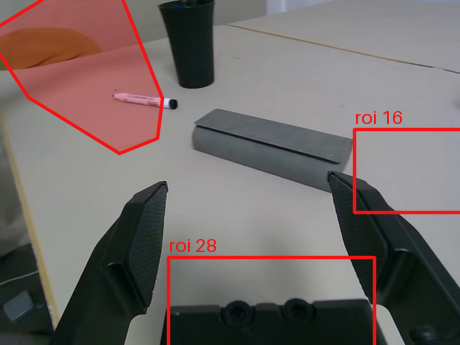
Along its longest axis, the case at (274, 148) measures 14.5 cm.
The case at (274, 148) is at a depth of 24.5 cm.
